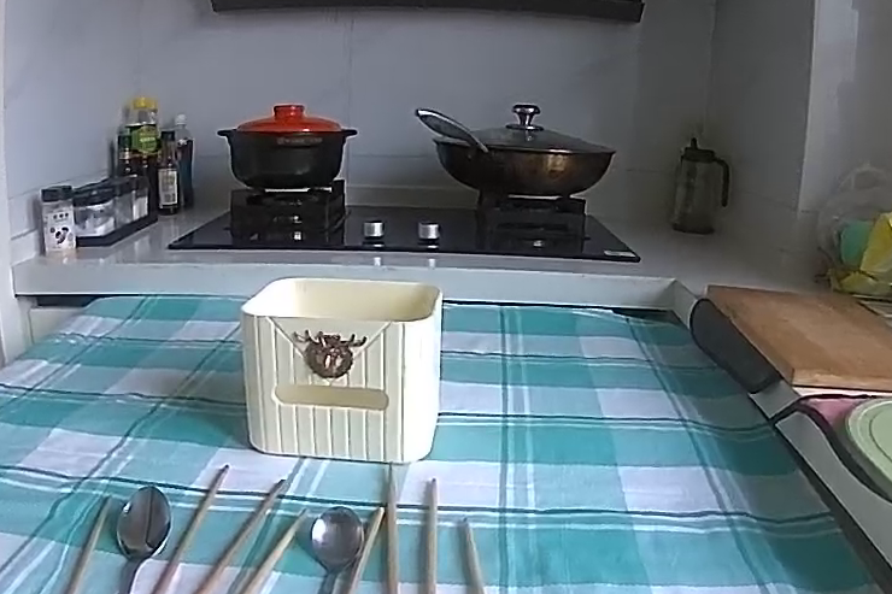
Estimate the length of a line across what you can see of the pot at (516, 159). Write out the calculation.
Real size ≈ 30.6 cm
Opposite edges: (435, 147), (613, 153)
Apparent size = √((613 − 435)² + (153 − 147)²) = 178 px
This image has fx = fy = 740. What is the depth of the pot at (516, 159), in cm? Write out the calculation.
Distance = focal length × real size / apparent size = 740 × 30.6 / 178 = 127.2 cm
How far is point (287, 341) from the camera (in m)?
0.585
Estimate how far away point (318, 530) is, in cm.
49.4
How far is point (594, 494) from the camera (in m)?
0.589
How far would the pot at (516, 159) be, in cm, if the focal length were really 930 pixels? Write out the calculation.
Distance = focal length × real size / apparent size = 930 × 30.6 / 178 = 159.9 cm
